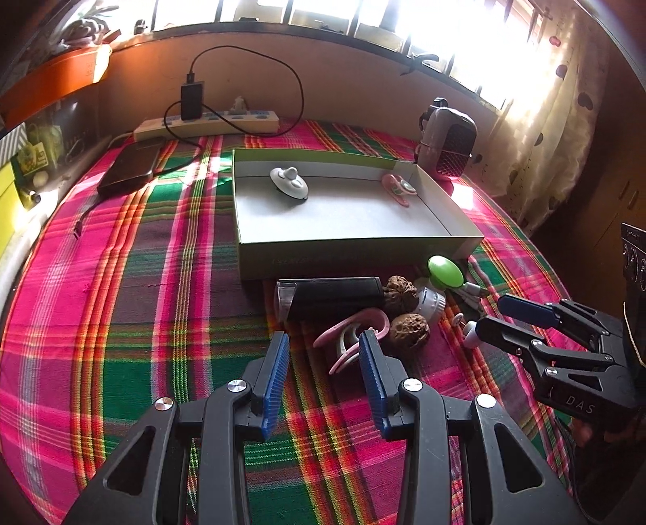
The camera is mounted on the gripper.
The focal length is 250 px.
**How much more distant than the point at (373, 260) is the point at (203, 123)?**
around 4.8 inches

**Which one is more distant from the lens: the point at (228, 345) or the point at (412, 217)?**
the point at (412, 217)

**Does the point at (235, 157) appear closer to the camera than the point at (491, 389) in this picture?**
no

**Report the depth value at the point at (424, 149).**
around 13.7 inches

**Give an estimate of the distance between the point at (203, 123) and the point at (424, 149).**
around 14.3 inches

